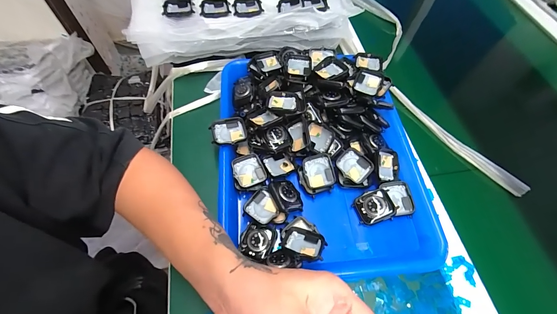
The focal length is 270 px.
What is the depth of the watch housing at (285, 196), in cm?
33.0
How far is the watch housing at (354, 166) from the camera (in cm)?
35.2
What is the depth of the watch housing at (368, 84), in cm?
39.2
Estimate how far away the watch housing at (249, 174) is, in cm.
34.2
